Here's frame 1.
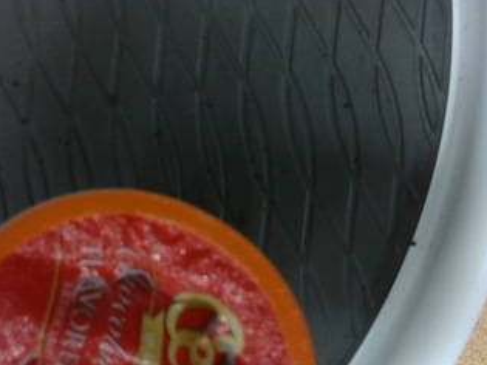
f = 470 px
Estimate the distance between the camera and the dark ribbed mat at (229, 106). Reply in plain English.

It's 108 mm away.

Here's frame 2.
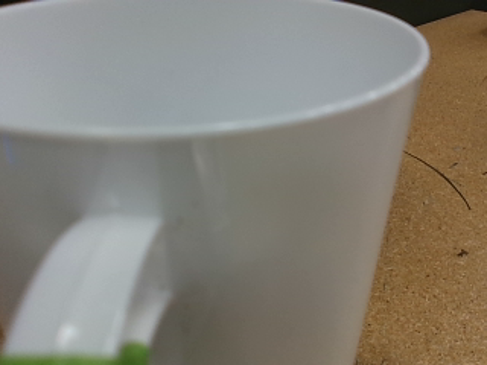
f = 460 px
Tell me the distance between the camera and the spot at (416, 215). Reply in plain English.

349 mm.

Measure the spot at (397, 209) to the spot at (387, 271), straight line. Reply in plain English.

The distance is about 70 mm.

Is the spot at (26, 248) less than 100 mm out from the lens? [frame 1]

Yes

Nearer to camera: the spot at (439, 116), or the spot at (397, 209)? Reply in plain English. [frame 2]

I'd say the spot at (397, 209).

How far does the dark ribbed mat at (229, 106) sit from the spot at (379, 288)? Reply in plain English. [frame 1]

I get 53 mm.

